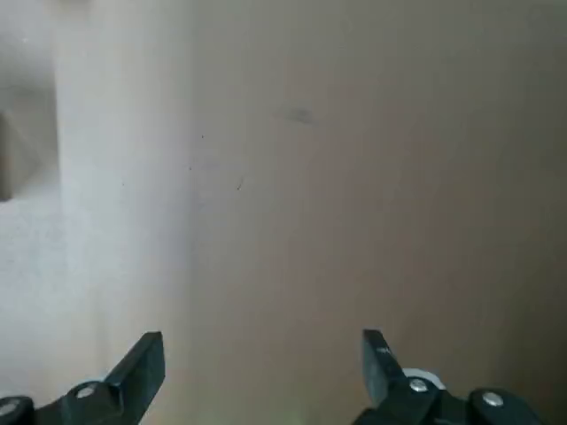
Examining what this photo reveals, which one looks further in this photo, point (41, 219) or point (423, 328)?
point (423, 328)

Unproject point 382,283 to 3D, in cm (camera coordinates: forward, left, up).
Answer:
(61.7, -17.6, -12.6)

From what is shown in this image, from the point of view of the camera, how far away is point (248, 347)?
636 mm

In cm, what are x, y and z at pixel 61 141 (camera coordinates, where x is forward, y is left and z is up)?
(55.1, 36.1, 11.8)

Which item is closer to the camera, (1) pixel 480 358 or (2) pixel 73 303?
(2) pixel 73 303

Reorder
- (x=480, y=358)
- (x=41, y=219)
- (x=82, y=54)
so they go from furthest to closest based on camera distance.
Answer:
1. (x=480, y=358)
2. (x=41, y=219)
3. (x=82, y=54)

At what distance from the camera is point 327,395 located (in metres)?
0.662

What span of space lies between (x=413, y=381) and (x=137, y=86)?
57.1cm

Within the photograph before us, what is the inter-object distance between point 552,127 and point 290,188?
1.474 feet

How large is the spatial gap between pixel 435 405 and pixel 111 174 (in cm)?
58.7

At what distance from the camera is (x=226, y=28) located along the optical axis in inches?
20.57

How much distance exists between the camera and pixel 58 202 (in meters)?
0.571

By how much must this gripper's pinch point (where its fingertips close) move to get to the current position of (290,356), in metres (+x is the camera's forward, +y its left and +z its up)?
(0.486, -0.019, -0.213)

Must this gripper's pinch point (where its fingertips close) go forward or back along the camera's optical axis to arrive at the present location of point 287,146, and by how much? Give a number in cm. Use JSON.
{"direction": "forward", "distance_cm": 40.7}

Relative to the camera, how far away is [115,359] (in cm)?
63.4

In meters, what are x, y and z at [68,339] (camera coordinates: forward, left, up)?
(0.623, 0.396, -0.230)

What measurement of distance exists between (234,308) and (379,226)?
0.974ft

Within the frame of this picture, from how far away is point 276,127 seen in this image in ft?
1.820

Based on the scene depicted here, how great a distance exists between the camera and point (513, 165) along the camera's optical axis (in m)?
0.579

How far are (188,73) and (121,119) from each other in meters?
0.131

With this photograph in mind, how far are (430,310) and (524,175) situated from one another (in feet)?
0.939

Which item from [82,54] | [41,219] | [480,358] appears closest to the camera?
[82,54]

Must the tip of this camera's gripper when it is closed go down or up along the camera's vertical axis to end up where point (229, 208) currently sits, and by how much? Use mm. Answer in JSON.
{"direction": "up", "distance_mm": 64}

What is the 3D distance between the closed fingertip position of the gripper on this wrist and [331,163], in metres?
0.445

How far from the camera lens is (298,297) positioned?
618 mm

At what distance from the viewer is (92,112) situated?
1.781 feet
